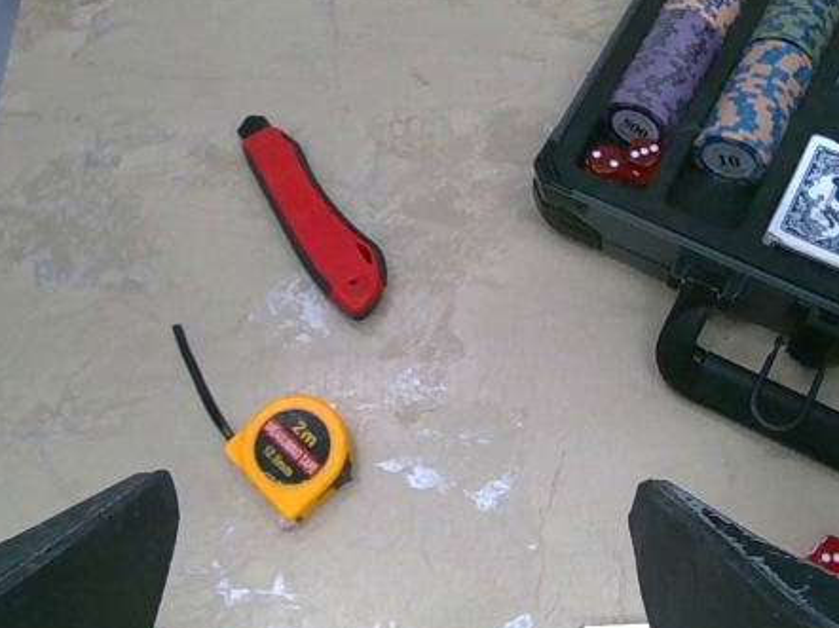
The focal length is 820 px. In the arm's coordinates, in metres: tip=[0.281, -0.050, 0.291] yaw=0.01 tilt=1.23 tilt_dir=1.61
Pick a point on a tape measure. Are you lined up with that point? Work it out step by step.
Tape measure: at (289, 446)
Where the gripper would land, going straight down: (473, 618)
Error right in the picture ≈ -0.093 m
Error up in the picture ≈ 0.084 m
Picture right, in the arm's axes = (cos(yaw), sin(yaw)) = (cos(0.01), sin(0.01)) = (1.000, 0.010)
Picture up, in the arm's axes = (-sin(yaw), cos(yaw)) = (-0.010, 1.000)
Move = error right × picture right + error up × picture up = -0.093 × (1.000, 0.010) + 0.084 × (-0.010, 1.000) = (-0.094, 0.083) m
Target = tip + move = (0.281, -0.050) + (-0.094, 0.083) = (0.187, 0.033) m
Distance to move = √((-0.094)² + 0.083²) = 0.125 m
Lined up (within 0.02 m)? 0.125 ≥ 0.02, so no
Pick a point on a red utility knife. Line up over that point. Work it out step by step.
Red utility knife: at (340, 257)
Where the gripper would land, going straight down: (473, 618)
Error right in the picture ≈ -0.070 m
Error up in the picture ≈ 0.192 m
Picture right, in the arm's axes = (cos(yaw), sin(yaw)) = (cos(0.01), sin(0.01)) = (1.000, 0.010)
Picture up, in the arm's axes = (-sin(yaw), cos(yaw)) = (-0.010, 1.000)
Move = error right × picture right + error up × picture up = -0.070 × (1.000, 0.010) + 0.192 × (-0.010, 1.000) = (-0.072, 0.191) m
Target = tip + move = (0.281, -0.050) + (-0.072, 0.191) = (0.209, 0.141) m
Distance to move = √((-0.072)² + 0.191²) = 0.204 m
Lined up before the move (within 0.02 m)? 0.204 ≥ 0.02, so no
